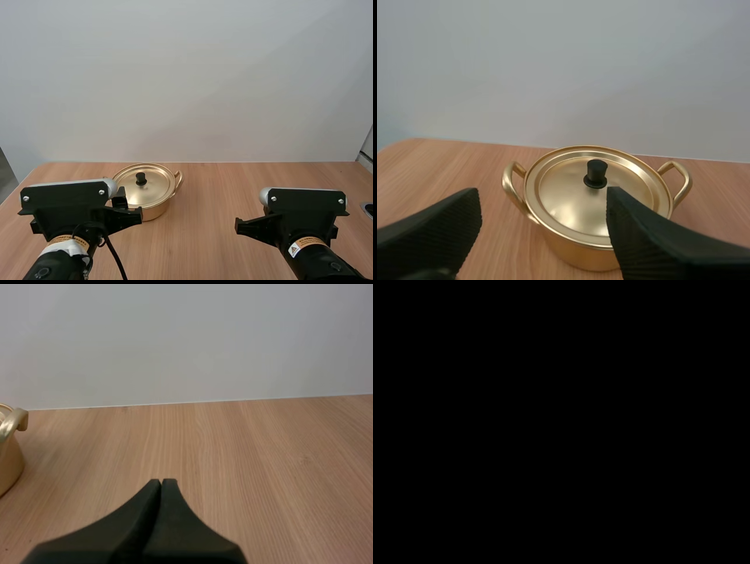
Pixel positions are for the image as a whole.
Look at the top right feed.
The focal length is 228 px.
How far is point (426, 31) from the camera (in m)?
0.35
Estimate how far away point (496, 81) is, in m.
0.39
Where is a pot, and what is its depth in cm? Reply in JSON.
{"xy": [595, 224], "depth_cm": 20.7}
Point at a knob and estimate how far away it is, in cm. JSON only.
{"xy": [595, 173], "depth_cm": 24.2}
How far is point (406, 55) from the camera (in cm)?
37.4
